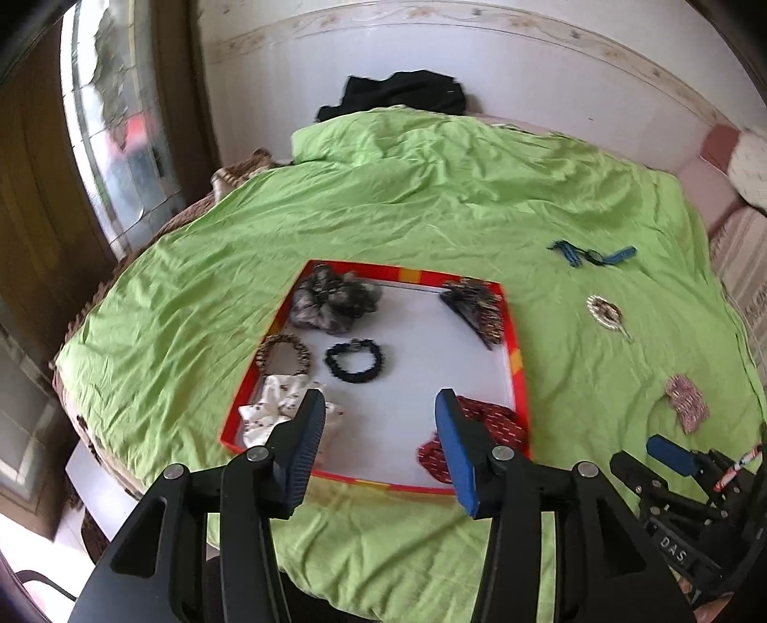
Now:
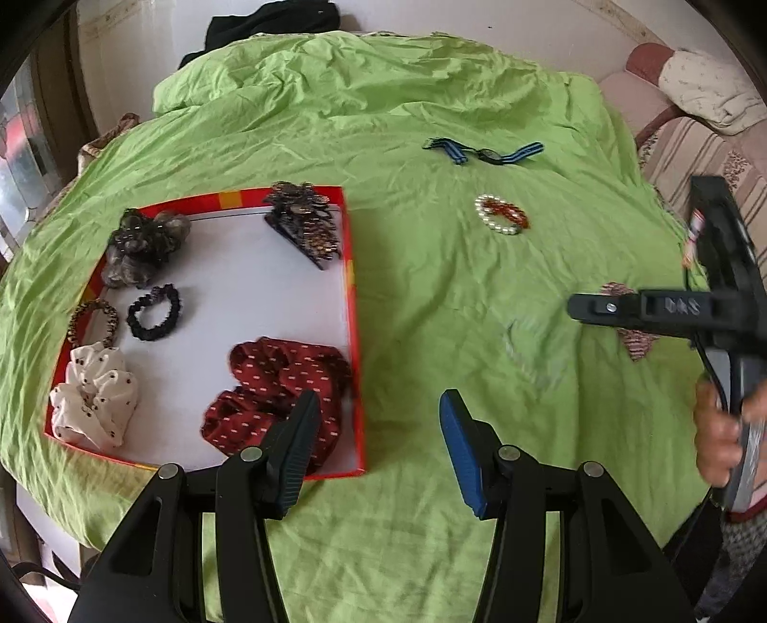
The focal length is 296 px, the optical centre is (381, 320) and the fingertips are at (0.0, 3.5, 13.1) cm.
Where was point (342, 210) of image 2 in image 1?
[503, 304]
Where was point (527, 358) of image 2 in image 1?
[615, 427]
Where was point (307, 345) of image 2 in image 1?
[494, 405]
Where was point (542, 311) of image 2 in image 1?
[627, 394]
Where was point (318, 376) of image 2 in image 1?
[512, 426]
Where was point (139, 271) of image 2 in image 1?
[337, 321]
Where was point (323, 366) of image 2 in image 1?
[511, 420]
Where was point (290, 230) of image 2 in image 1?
[467, 315]
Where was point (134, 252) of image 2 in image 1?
[336, 305]
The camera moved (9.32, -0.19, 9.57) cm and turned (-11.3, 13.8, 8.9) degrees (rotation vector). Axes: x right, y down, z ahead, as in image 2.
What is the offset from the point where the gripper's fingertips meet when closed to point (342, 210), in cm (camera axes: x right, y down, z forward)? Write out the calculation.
Same point in image 1: (503, 304)
Lens distortion: too large to triangulate
Depth: about 27.2 cm
Right of the camera: about -3.8 cm
Down from the camera: about -10.7 cm
From the fingertips = (right, down, depth) - fingertips = (-3.8, -10.7, 27.2) - (0.0, 3.5, 13.1) = (-3.8, -14.2, 14.1) cm
Between the fingers? no
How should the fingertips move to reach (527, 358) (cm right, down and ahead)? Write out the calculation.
Same point in image 1: (615, 427)
Lens distortion: too large to triangulate
Depth: about 21.9 cm
Right of the camera: about 11.9 cm
Down from the camera: about 3.1 cm
From the fingertips = (right, down, depth) - fingertips = (11.9, 3.1, 21.9) - (0.0, 3.5, 13.1) = (11.9, -0.4, 8.8) cm
Between the fingers? no
